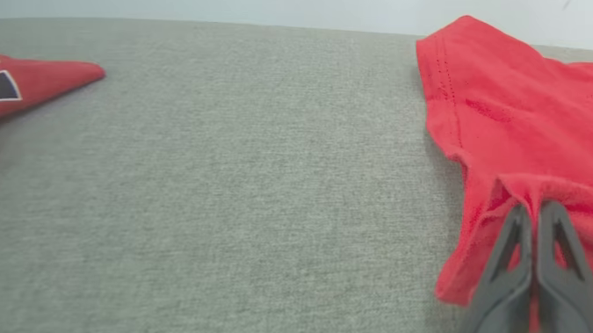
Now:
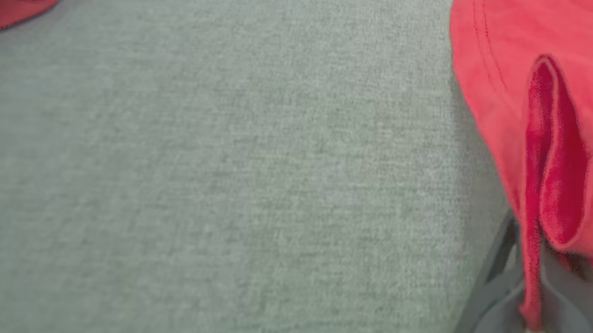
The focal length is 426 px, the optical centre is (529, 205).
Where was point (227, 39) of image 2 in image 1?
[155, 194]
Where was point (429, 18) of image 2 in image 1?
[358, 144]
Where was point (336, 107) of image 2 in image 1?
[260, 258]
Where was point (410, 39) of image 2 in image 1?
[339, 172]
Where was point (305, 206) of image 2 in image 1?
out of view
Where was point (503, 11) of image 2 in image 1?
[432, 129]
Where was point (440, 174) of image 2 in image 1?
[363, 319]
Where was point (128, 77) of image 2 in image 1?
[54, 248]
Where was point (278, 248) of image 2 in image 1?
out of view
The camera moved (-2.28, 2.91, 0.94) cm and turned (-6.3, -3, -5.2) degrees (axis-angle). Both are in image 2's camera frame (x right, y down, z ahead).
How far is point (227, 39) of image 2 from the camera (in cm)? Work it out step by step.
In image 1: (155, 194)
Lens distortion: too large to triangulate
Estimated depth ≈ 16.5 cm
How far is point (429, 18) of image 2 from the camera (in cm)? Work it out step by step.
In image 1: (358, 144)
Lens distortion: small
Without the rotation = (358, 144) rotated by (6.3, 3, 5.2) degrees = (388, 82)
Disparity in y = 82 - 18 = 64 px
Pixels from centre = 82 - 205 = -123 px
Depth = (focal length * move down - pixels from centre * move ahead) / disparity = (426 * 2.91 - (-123) * 0.94) / 64 = (1239.66 - (-115.62)) / 64 = 1355.28 / 64 = 21.2 cm
